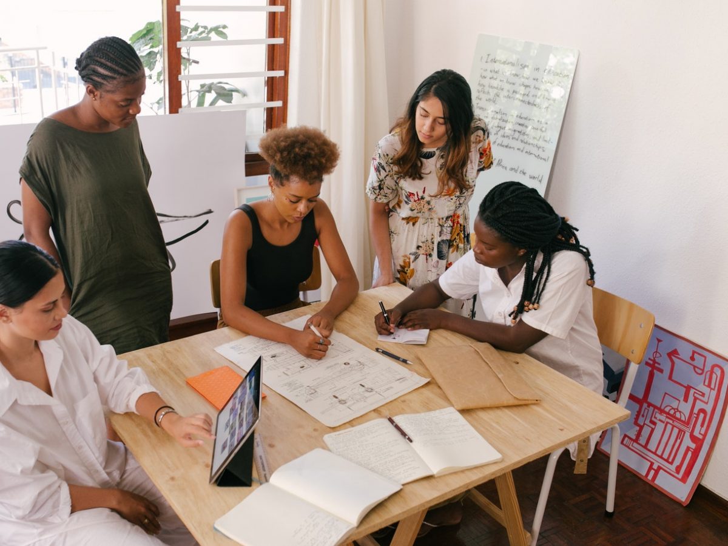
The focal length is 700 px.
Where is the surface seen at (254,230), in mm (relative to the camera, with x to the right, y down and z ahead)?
(-358, -140, 2273)

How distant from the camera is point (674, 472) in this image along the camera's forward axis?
8.92ft

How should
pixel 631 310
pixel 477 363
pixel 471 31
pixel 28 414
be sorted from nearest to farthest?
pixel 28 414 < pixel 477 363 < pixel 631 310 < pixel 471 31

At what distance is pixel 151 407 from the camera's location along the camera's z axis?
5.43ft

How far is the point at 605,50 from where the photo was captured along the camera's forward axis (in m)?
2.77

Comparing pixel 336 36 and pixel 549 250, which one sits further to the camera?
pixel 336 36

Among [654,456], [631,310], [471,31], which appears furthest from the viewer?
[471,31]

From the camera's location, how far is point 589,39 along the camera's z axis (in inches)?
111

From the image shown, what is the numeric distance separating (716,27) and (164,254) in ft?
6.73

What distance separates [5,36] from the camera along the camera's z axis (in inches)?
119

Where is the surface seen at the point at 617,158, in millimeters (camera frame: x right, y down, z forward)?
(1014, -457, 2781)

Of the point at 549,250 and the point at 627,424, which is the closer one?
the point at 549,250

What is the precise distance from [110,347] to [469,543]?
139 cm

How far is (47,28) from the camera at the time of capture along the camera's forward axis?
10.2ft

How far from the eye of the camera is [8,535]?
1526 millimetres

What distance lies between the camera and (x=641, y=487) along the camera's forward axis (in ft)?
9.10

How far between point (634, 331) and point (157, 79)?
2458 millimetres

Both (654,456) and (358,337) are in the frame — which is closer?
(358,337)

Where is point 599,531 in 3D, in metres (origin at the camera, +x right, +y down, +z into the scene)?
(0.84, 0.92, 2.49)

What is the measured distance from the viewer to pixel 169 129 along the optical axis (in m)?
3.12

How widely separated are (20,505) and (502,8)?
2.78m

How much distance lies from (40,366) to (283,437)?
583 millimetres

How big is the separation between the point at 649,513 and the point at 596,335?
878mm
